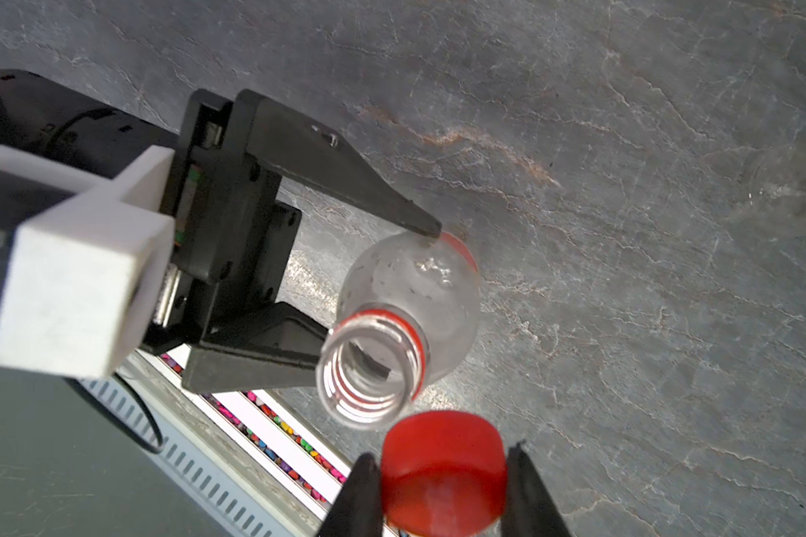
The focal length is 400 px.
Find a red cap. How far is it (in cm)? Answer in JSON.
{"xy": [443, 448], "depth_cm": 8.8}
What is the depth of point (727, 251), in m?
0.321
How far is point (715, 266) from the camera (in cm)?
32.2
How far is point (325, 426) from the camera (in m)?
0.367
